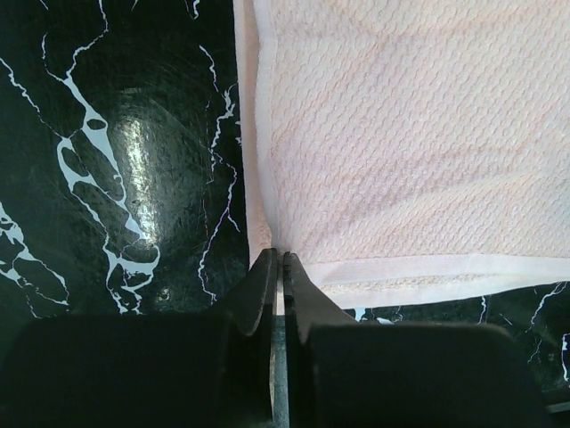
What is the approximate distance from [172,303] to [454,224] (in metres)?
0.154

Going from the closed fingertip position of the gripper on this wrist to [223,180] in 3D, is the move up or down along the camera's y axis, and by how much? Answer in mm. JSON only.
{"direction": "up", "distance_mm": 37}

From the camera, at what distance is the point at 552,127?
0.173m

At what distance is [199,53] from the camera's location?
14.7 cm

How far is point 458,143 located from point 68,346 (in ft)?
0.580

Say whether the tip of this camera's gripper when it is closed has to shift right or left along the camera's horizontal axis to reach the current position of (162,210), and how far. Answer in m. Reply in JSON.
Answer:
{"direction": "left", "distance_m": 0.057}

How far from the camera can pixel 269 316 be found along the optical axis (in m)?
0.081

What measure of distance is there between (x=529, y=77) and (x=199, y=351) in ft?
0.644

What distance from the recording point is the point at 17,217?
0.510 feet

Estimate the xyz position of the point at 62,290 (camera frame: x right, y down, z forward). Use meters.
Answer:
(-0.110, 0.036, 0.169)

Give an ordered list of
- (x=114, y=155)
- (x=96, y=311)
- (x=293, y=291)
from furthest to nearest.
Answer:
(x=96, y=311) → (x=114, y=155) → (x=293, y=291)

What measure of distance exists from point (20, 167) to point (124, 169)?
1.68 inches

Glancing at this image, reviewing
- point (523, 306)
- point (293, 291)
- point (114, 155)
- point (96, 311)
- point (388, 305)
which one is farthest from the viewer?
point (523, 306)

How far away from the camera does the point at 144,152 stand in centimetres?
15.6

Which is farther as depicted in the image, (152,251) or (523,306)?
(523,306)

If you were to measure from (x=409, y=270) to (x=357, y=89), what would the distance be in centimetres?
9.9

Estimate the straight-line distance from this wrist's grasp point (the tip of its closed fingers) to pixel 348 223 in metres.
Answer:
0.044

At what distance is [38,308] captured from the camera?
170 millimetres

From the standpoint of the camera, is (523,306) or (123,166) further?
(523,306)

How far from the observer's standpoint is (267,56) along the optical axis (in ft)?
0.479

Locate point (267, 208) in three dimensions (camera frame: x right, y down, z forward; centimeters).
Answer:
(-0.9, -0.4, 16.7)

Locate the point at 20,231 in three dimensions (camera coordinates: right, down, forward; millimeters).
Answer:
(-122, 6, 157)

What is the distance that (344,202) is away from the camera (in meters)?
0.169

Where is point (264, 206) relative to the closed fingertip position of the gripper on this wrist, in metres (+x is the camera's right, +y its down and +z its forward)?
(-0.008, -0.024, 0.017)

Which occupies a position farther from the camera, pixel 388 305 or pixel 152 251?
pixel 388 305

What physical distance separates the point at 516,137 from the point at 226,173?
0.471ft

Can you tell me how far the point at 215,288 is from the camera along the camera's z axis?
18.2 cm
